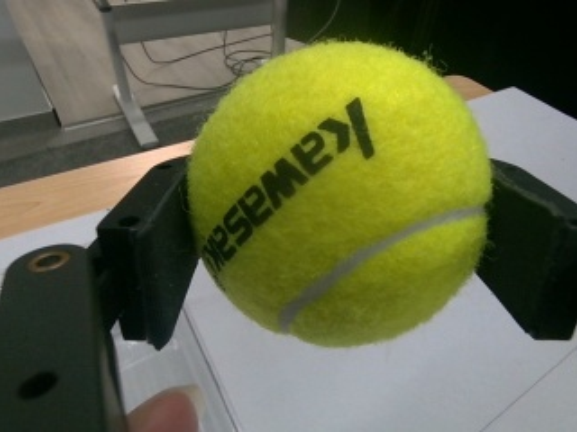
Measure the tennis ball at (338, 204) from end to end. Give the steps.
Physical span ≈ 6.6 cm
Endpoints: (338, 44), (338, 346)
Span in pixels = 346 − 44 = 302 px
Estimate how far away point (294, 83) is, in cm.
7.7
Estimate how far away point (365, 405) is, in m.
0.24
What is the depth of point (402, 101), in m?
0.07
